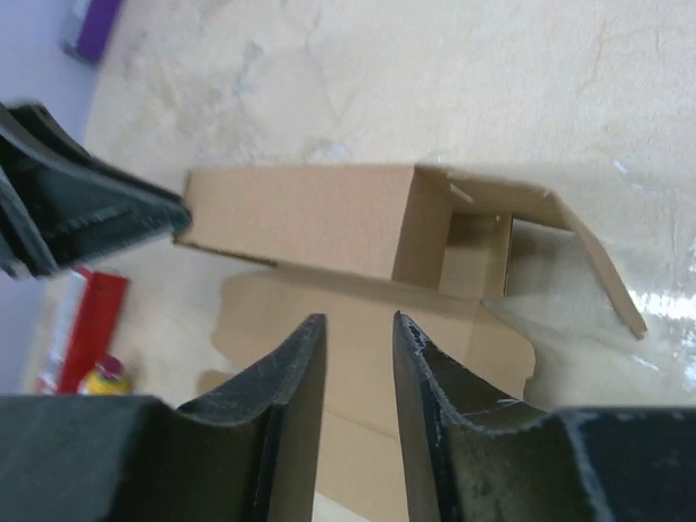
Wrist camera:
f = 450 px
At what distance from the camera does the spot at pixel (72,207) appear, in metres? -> Looking through the camera, the spot at pixel (72,207) is about 0.26 m away.
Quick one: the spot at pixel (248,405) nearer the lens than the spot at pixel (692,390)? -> yes
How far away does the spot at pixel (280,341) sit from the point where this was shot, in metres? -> The spot at pixel (280,341) sits 0.34 m from the camera.
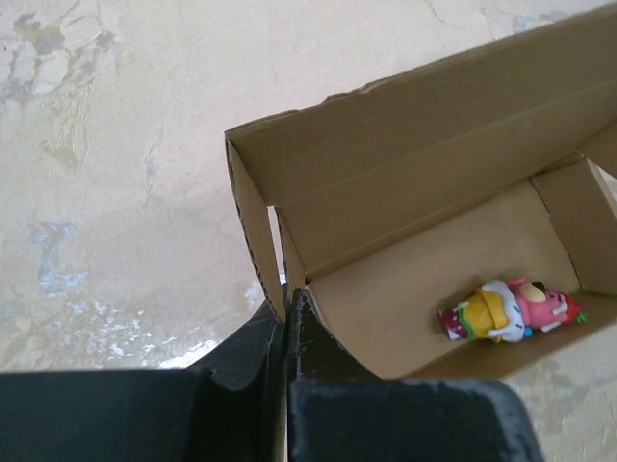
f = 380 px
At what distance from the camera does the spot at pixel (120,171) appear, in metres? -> Looking through the camera, the spot at pixel (120,171) is about 0.29 m away.
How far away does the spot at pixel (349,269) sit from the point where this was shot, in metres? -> The spot at pixel (349,269) sits 0.26 m from the camera.
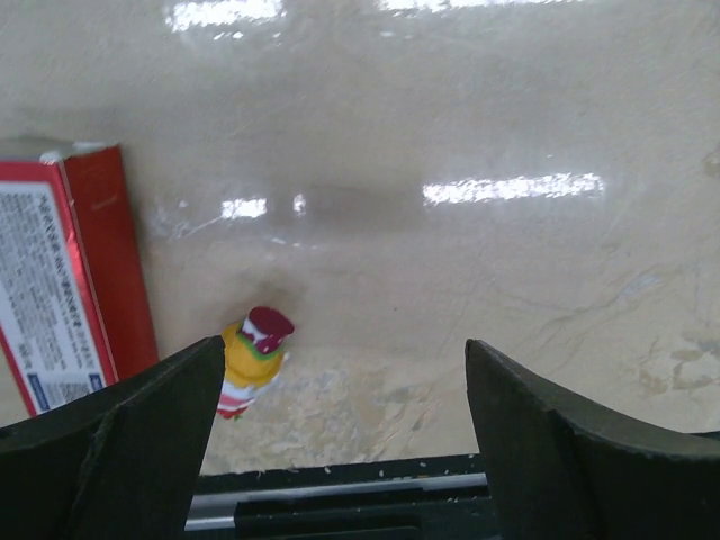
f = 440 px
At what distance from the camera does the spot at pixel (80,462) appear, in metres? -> Looking through the camera, the spot at pixel (80,462) is about 0.07 m away.
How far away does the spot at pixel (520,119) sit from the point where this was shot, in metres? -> The spot at pixel (520,119) sits 0.20 m from the camera.
